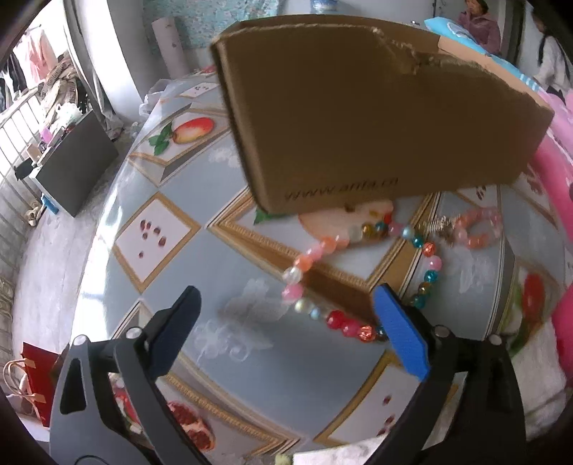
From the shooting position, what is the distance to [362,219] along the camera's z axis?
14.2cm

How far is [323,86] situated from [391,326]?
10.4 centimetres

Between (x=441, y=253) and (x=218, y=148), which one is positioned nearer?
(x=441, y=253)

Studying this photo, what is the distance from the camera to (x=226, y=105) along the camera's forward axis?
0.251ft

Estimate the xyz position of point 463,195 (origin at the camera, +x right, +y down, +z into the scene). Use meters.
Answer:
(0.154, -0.029, 0.146)

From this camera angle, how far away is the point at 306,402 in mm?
87

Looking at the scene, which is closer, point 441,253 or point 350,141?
point 350,141

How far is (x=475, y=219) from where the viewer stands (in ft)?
0.424

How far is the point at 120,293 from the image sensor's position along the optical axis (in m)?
0.122

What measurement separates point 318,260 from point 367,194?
2.17 inches

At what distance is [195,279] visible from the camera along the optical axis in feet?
0.417

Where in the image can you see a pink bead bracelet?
[478,229]

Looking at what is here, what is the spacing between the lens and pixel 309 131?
0.092 metres

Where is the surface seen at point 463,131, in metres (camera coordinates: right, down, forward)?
(0.107, -0.059, 0.093)

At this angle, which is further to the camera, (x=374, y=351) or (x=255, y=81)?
(x=374, y=351)

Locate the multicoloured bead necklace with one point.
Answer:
(361, 282)

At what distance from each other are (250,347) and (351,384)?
5.7cm

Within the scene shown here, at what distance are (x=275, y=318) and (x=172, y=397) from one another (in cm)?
8.4

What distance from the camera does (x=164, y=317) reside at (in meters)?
0.075
